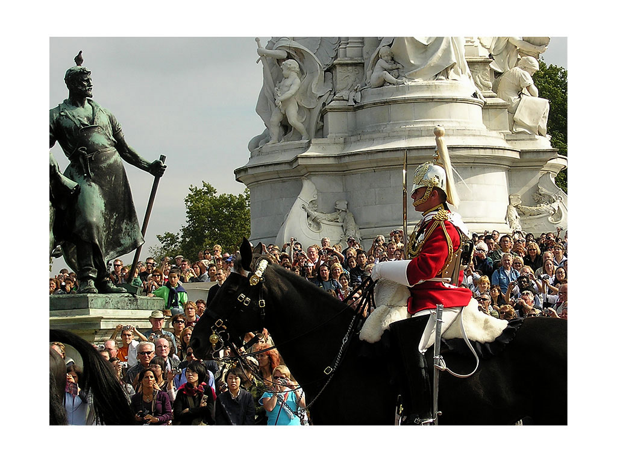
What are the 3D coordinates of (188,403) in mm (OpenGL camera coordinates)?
(-1050, -1503, -9234)

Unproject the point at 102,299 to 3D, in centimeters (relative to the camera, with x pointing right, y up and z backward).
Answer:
(-189, -62, -970)

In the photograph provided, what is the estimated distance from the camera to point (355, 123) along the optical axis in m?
24.3

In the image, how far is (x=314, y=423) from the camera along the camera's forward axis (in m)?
7.35

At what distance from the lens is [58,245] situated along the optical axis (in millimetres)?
9781

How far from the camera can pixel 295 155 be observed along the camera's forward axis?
81.3ft

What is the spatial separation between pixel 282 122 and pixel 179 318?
14.8 meters

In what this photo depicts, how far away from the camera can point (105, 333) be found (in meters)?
9.93

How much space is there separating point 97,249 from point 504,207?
50.8 ft

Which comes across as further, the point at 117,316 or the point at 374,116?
the point at 374,116

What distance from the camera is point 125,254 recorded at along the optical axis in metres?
9.92

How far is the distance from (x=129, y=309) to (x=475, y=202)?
14237 millimetres

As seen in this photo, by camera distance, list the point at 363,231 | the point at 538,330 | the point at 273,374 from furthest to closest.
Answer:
1. the point at 363,231
2. the point at 273,374
3. the point at 538,330

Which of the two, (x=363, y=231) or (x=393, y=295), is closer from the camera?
(x=393, y=295)

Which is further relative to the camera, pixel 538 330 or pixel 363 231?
pixel 363 231

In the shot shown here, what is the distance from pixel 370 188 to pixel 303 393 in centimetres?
1570

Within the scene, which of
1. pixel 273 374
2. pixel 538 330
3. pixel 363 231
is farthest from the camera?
pixel 363 231

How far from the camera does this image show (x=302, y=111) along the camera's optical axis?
83.9 ft

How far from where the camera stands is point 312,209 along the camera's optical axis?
23766mm

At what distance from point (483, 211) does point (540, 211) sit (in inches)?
66.7

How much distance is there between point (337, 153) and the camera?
78.5 ft

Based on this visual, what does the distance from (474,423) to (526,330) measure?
723 mm

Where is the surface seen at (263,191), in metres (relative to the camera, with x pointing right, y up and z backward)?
(-1.10, 0.97, -25.61)
